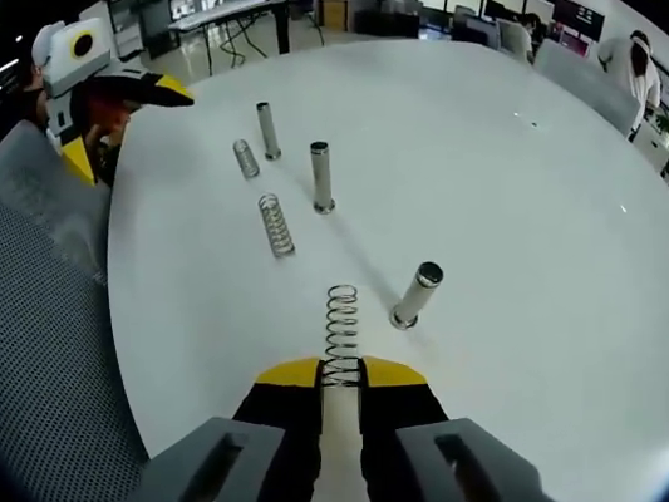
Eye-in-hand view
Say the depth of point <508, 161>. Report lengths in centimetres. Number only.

25.1

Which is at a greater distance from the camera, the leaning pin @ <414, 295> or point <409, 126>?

point <409, 126>

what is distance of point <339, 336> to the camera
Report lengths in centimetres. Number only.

15.1

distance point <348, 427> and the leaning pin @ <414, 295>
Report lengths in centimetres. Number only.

8.0

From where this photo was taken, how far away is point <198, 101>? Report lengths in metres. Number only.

0.364

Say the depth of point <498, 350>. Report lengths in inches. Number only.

5.5

